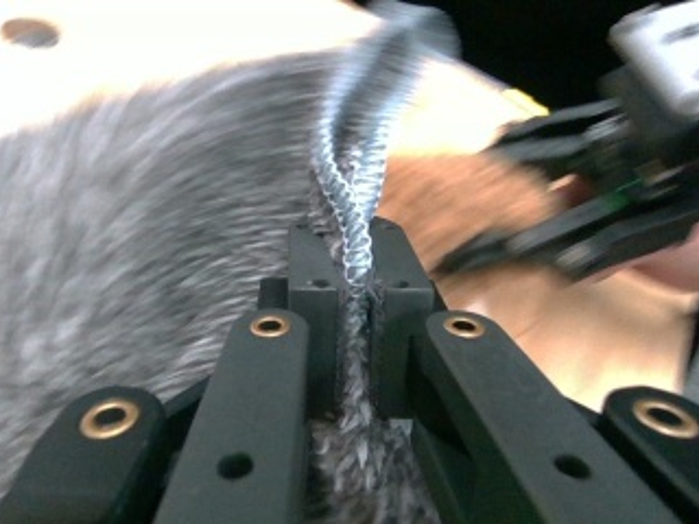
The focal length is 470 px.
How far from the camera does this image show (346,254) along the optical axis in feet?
0.325

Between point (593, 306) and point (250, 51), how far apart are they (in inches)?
13.27

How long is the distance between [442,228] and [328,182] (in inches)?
5.69

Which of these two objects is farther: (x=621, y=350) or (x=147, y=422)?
(x=621, y=350)

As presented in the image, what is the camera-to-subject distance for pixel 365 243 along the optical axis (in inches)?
3.90

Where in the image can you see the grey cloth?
(86, 284)

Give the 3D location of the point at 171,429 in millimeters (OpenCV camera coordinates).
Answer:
(-25, 24, 65)

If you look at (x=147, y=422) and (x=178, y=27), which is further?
(x=178, y=27)

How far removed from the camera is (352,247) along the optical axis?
99mm

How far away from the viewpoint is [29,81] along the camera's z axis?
12.60 inches

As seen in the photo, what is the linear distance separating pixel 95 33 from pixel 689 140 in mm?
402

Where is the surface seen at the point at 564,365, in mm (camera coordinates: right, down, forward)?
(135, 66, 311)

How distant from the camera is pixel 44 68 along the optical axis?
33.1cm

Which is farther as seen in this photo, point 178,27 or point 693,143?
point 178,27

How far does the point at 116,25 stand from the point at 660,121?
0.392 metres

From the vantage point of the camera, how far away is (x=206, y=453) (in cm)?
5.2

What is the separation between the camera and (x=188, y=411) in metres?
0.069

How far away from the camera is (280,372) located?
0.066m
